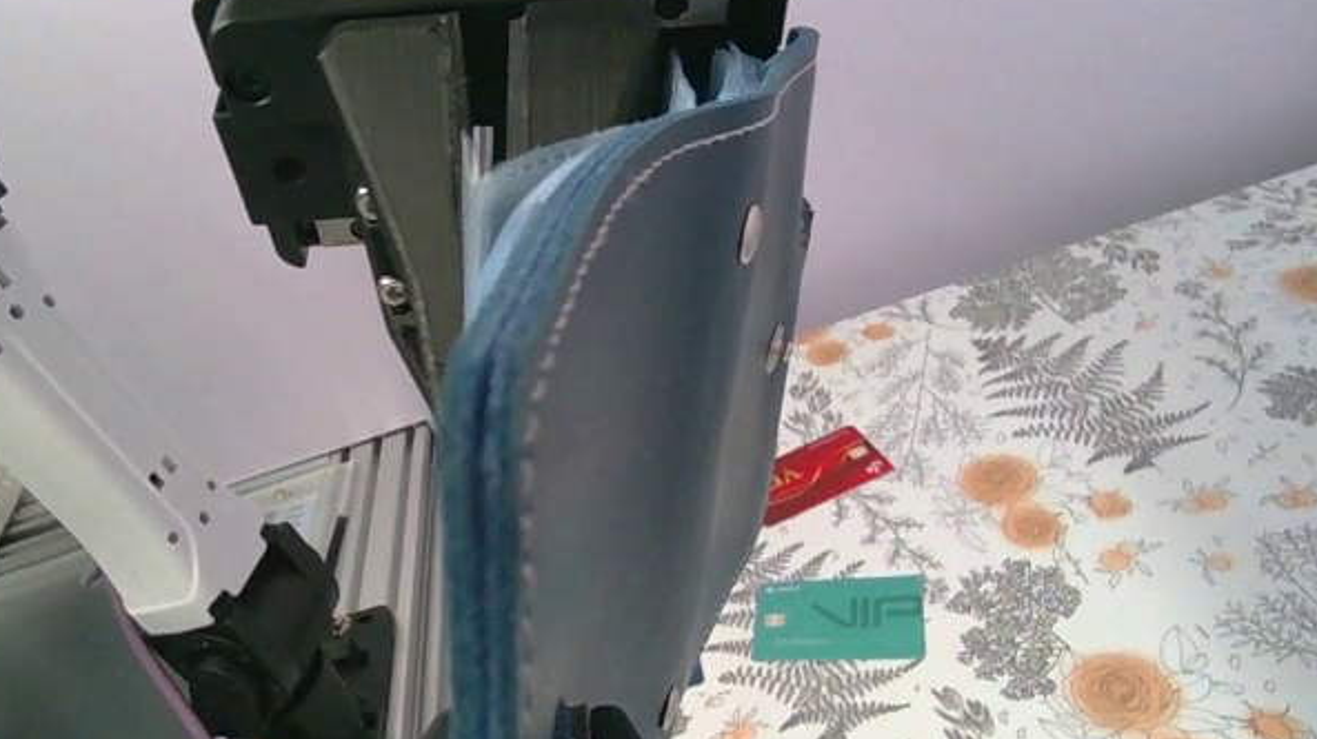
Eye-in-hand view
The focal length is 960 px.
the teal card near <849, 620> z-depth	497mm.
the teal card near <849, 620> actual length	83mm.
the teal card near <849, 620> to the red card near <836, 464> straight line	123mm.
